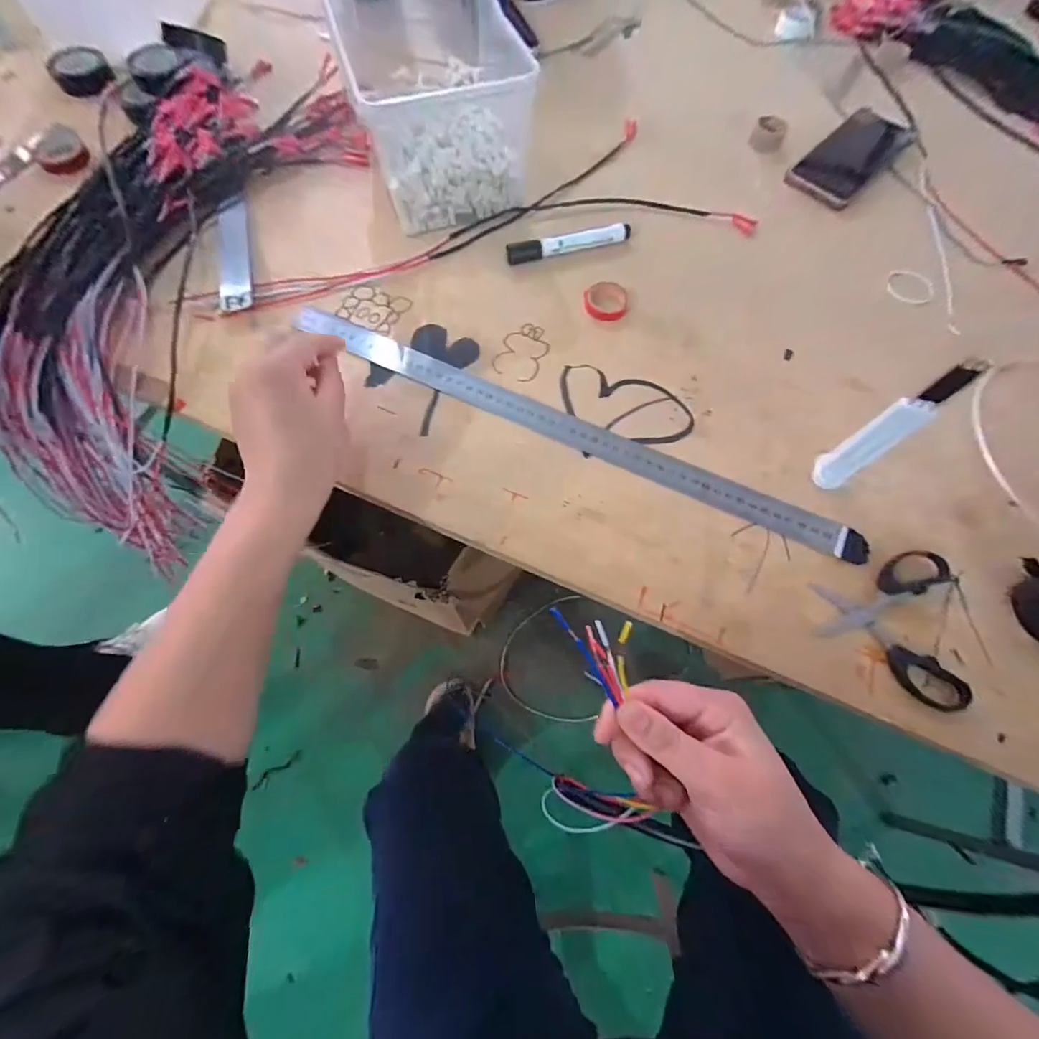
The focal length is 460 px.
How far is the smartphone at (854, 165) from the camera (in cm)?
53.5
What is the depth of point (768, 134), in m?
0.528
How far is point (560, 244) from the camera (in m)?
0.463
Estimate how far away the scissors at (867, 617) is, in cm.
34.0
